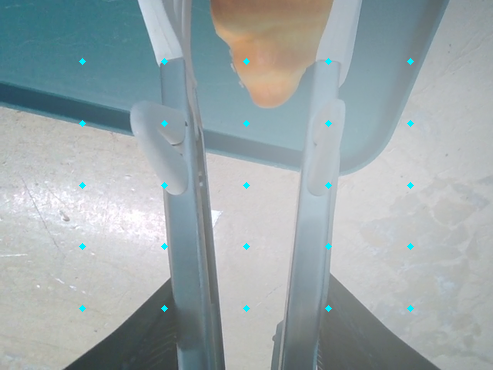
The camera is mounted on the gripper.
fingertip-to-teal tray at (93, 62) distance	14.6 cm
